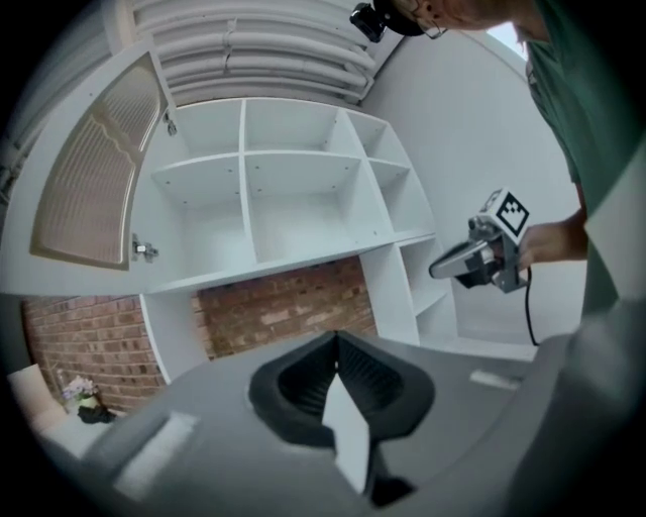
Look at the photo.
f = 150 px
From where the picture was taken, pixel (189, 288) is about 30 cm away.
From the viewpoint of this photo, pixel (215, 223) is 51 cm away.
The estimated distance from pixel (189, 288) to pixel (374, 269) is 62 cm.
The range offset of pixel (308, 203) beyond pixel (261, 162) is 26 cm.
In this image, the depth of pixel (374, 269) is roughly 60 cm.
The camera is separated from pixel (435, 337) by 61 cm.
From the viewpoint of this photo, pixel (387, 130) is 66 cm away.
